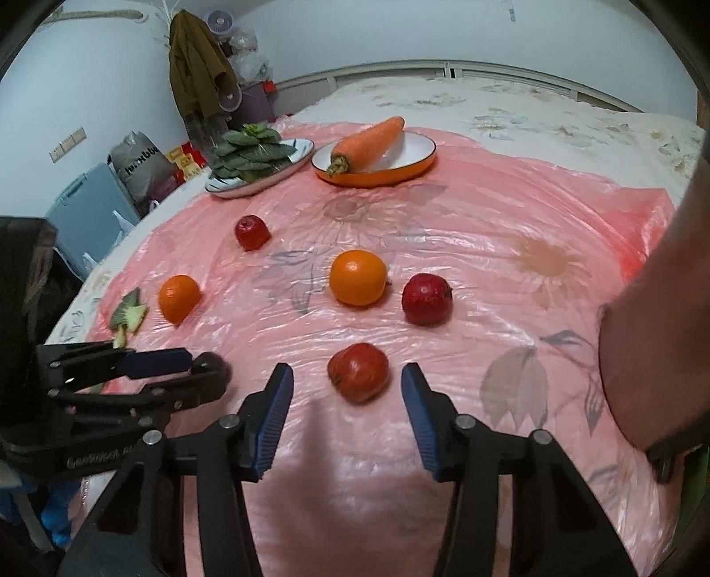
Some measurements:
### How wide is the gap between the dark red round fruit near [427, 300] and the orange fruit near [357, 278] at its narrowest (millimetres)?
17

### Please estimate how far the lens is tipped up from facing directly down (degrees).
42

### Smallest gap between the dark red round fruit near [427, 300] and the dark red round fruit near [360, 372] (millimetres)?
34

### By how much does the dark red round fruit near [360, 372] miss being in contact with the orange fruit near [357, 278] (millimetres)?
43

